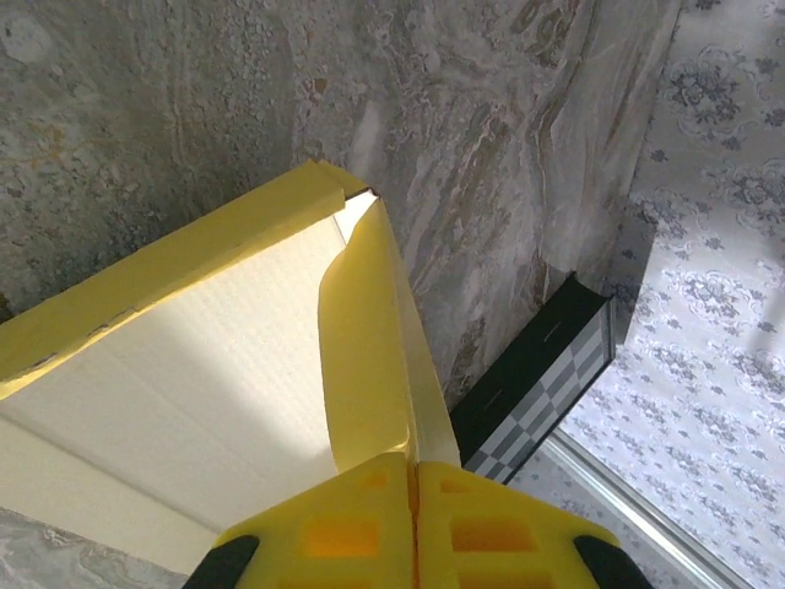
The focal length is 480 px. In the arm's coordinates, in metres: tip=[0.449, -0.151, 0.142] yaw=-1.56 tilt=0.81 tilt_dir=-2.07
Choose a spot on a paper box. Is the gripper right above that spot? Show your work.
Paper box: pixel (247, 358)
Going straight down, the gripper lands at: (210, 268)
Gap right in the image ≈ 0.005 m
Gap up in the image ≈ -0.068 m
Image right, in the arm's axes = (cos(yaw), sin(yaw)) = (cos(-1.56), sin(-1.56)) = (0.011, -1.000)
Image up, in the arm's axes = (-sin(yaw), cos(yaw)) = (1.000, 0.011)
Move = gap right × image right + gap up × image up = 0.005 × (0.011, -1.000) + (-0.068) × (1.000, 0.011) = (-0.068, -0.006) m
Goal = tip + move = (0.449, -0.151) + (-0.068, -0.006) = (0.381, -0.157) m
Distance to move = √((-0.068)² + (-0.006)²) = 0.068 m
Lined up (within 0.02 m)? 0.068 ≥ 0.02, so no
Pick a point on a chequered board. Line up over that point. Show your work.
Chequered board: pixel (543, 405)
Going straight down, the gripper lands at: (210, 268)
Gap right in the image ≈ 0.243 m
Gap up in the image ≈ -0.326 m
Image right, in the arm's axes = (cos(yaw), sin(yaw)) = (cos(-1.56), sin(-1.56)) = (0.011, -1.000)
Image up, in the arm's axes = (-sin(yaw), cos(yaw)) = (1.000, 0.011)
Move = gap right × image right + gap up × image up = 0.243 × (0.011, -1.000) + (-0.326) × (1.000, 0.011) = (-0.323, -0.247) m
Goal = tip + move = (0.449, -0.151) + (-0.323, -0.247) = (0.126, -0.398) m
Distance to move = √((-0.323)² + (-0.247)²) = 0.407 m
Lined up before moving (within 0.02 m)? 0.407 ≥ 0.02, so no
